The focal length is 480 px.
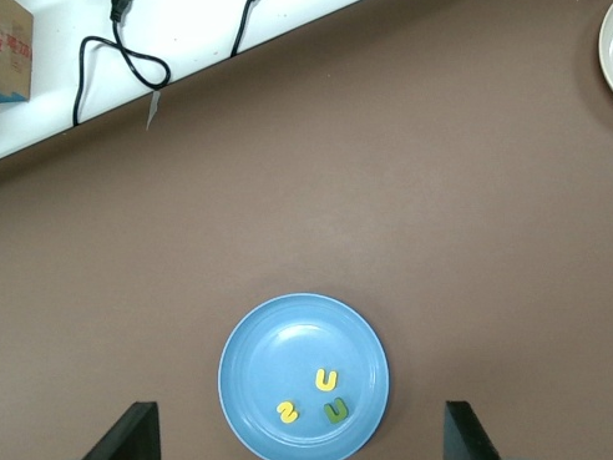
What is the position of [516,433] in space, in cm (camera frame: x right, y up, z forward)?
(24.0, -23.3, 53.7)

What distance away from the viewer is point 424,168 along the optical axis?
58.8 centimetres

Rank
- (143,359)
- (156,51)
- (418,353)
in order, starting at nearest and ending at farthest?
(418,353) < (143,359) < (156,51)

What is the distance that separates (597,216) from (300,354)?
0.390 metres

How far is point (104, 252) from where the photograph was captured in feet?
2.077

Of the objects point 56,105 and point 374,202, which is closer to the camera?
point 374,202

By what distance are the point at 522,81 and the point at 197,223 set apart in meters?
0.445

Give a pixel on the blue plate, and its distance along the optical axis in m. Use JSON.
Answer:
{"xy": [262, 349], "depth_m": 0.583}

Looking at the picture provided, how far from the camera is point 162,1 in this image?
0.672 metres

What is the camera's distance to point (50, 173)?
658mm

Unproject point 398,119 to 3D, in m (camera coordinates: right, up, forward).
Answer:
(0.115, 0.139, 0.601)

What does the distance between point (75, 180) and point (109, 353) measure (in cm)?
23.0

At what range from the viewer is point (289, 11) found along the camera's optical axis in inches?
25.35

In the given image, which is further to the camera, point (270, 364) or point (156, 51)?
point (156, 51)

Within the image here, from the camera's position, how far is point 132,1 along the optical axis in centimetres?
67.9

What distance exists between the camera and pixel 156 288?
61.8 cm

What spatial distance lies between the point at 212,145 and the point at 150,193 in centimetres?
10.2

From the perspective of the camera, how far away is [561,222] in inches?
21.95
